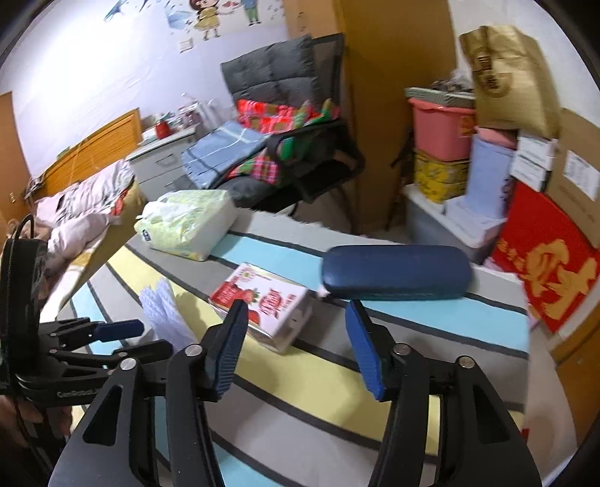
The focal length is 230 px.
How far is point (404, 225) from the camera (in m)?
0.989
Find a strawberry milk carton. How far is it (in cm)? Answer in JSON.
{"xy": [280, 306], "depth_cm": 16.0}
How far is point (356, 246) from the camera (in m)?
0.218
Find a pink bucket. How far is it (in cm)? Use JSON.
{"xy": [444, 130], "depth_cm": 56.4}
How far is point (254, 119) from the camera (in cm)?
71.4
